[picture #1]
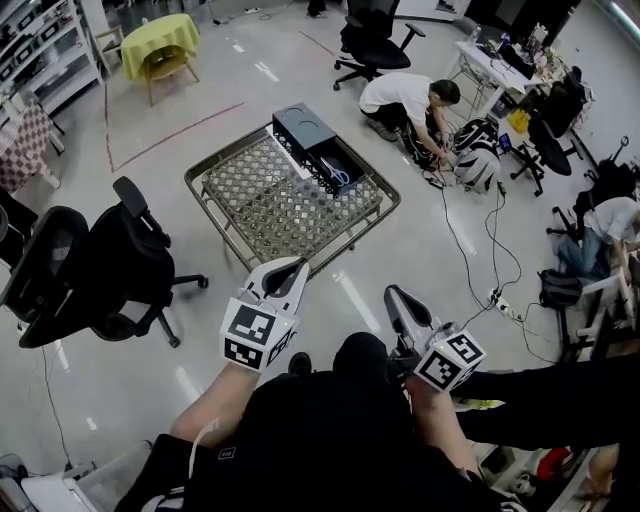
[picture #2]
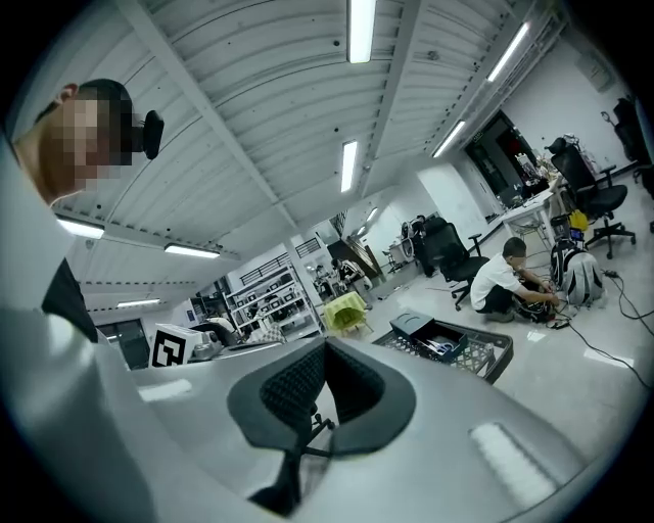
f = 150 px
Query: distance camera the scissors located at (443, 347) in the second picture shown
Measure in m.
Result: 0.47 m
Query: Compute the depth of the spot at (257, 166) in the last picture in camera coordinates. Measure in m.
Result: 1.80 m
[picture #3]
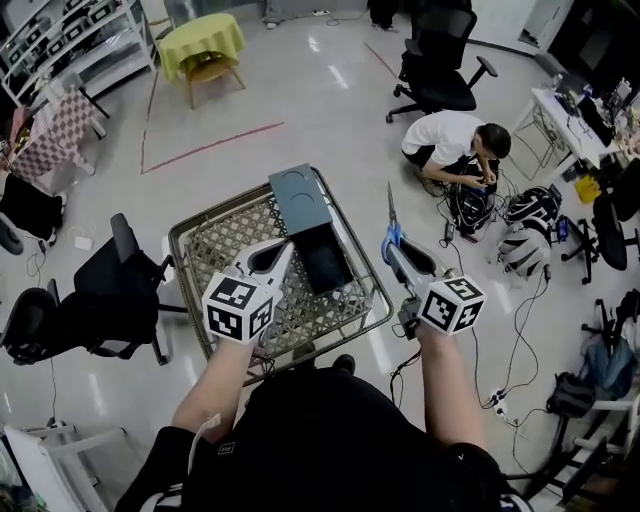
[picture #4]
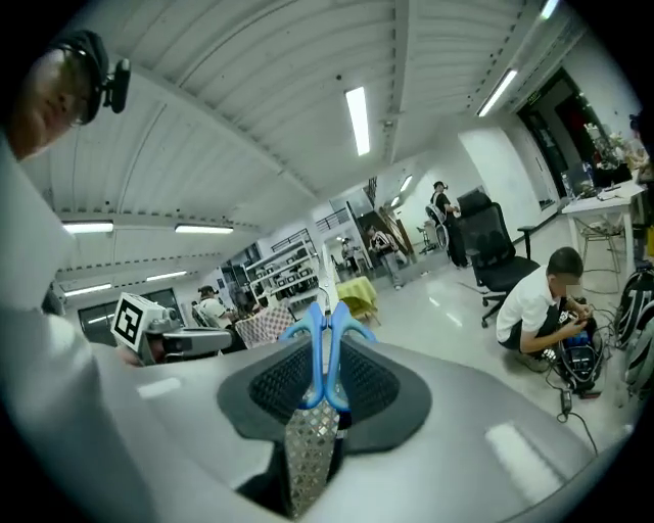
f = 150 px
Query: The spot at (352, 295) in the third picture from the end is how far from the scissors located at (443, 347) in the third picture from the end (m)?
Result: 1.84 m
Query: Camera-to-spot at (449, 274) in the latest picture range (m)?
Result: 2.47 m
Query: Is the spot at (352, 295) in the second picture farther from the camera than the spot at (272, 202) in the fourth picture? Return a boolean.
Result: False
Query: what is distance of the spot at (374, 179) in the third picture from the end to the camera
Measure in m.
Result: 3.66 m
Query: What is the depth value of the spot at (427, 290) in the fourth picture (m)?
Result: 2.41 m
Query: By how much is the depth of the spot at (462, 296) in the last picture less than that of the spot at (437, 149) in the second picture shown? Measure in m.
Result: 0.94 m
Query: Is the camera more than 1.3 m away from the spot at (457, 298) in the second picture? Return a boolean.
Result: True
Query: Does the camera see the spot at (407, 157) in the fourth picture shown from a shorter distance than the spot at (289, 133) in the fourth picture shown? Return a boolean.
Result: False
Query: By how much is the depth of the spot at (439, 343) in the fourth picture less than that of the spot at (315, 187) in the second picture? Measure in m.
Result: 1.81 m
